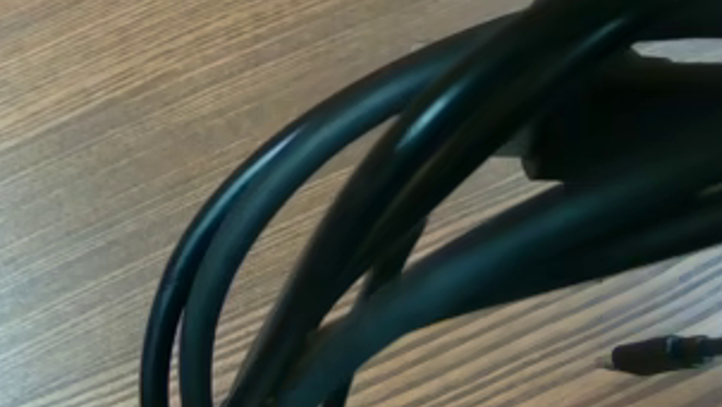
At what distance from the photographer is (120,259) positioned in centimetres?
37.4

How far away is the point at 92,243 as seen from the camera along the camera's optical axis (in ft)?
1.221

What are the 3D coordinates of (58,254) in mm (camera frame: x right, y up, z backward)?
(-150, -26, -369)

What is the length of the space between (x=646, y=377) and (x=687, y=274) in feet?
0.184

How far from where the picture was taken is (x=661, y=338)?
412 millimetres

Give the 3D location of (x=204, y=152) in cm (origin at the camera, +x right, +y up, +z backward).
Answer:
(-7.9, 2.6, -38.3)

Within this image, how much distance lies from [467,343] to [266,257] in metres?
0.109

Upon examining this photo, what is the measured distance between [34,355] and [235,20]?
0.640ft

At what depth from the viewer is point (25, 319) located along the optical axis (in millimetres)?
365

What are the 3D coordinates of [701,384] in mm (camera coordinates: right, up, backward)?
(169, -90, -414)

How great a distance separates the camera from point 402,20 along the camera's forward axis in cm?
40.2

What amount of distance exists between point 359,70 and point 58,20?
15.5 centimetres

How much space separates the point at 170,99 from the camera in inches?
15.05

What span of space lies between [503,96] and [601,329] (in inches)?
13.57

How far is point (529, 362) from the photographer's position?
1.317ft

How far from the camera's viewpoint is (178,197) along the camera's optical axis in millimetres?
380

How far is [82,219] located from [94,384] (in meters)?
0.081

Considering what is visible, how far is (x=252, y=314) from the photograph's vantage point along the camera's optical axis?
1.251ft
